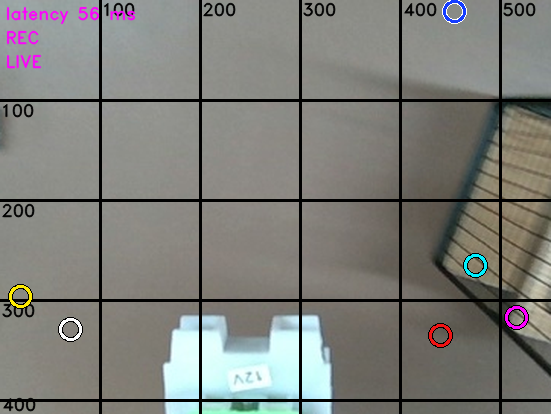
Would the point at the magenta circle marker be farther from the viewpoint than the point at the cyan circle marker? No
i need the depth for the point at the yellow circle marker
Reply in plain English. Somewhere near 546 millimeters.
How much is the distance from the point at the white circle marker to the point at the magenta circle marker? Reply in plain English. Around 395 millimeters.
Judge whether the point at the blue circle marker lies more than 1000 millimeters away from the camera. No
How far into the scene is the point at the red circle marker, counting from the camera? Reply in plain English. Its depth is about 556 millimeters.
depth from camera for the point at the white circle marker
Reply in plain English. 552 millimeters, roughly.
